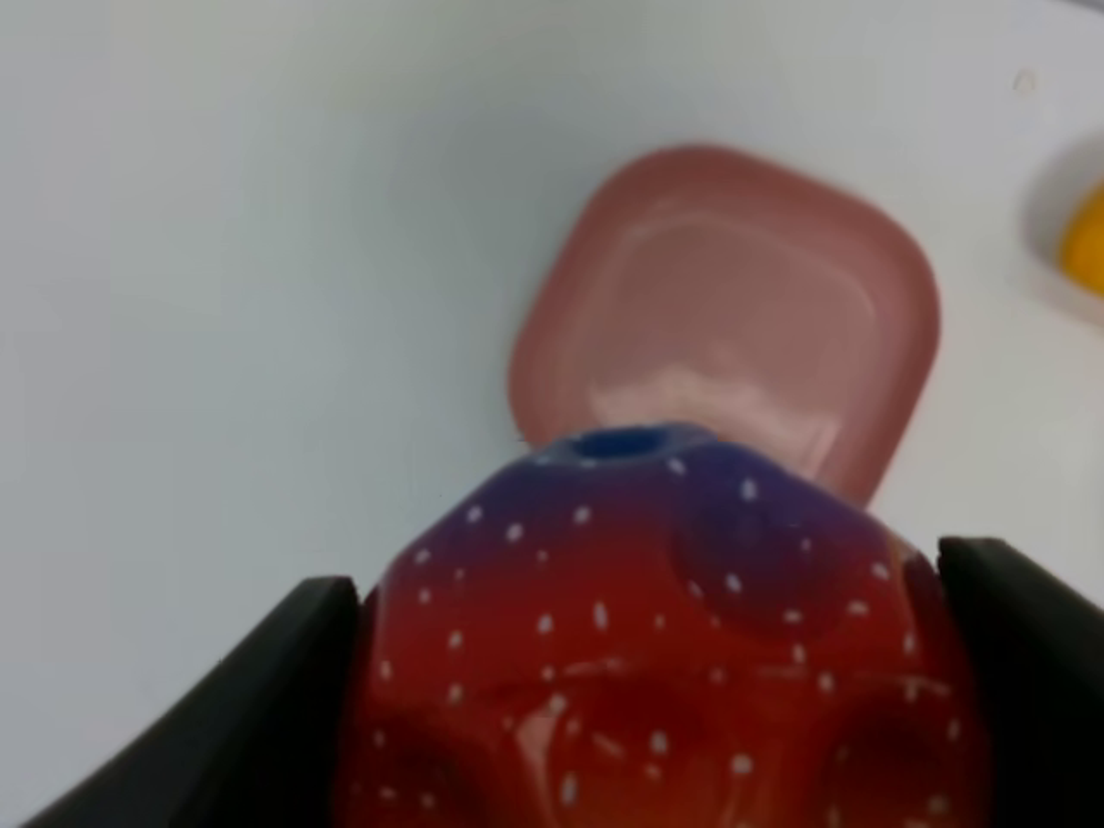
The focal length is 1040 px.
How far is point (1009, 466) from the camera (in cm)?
35.5
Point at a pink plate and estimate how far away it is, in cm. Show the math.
Location: (744, 292)
Edge pixels: (546, 280), (936, 353)
Span in pixels = sqrt((936 - 546)^2 + (353 - 280)^2) = 397 px
True span ≈ 14.0 cm
Depth = focal length * true span / span in pixels = 1040 * 14.0 / 397 = 36.7 cm
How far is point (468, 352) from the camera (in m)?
0.392
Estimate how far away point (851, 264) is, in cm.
37.3
